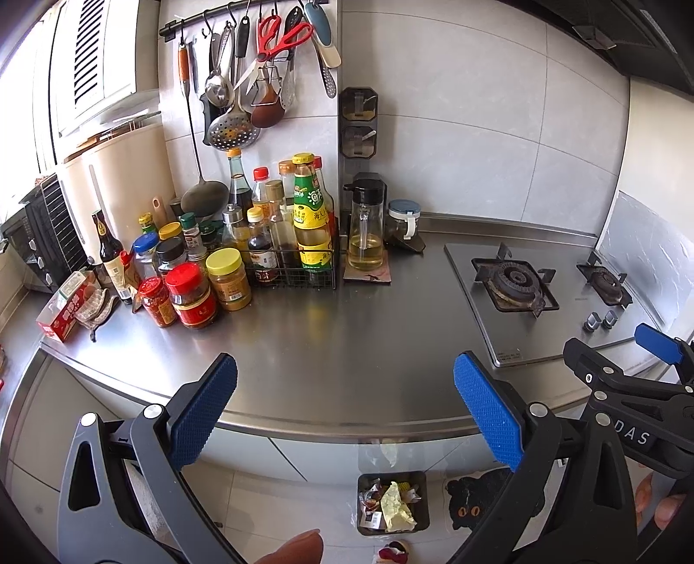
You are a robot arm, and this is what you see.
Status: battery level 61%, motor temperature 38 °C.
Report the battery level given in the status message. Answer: The battery level is 61%.
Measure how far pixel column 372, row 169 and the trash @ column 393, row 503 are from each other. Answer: 0.904 m
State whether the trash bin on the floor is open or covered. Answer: Open
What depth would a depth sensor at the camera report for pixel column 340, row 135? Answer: 0.537 m
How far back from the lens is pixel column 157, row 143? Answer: 0.466 m
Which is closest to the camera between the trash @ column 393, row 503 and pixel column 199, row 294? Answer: pixel column 199, row 294
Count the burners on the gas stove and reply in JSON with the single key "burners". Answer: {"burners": 2}
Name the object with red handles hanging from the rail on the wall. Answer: It is a pair of kitchen scissors.
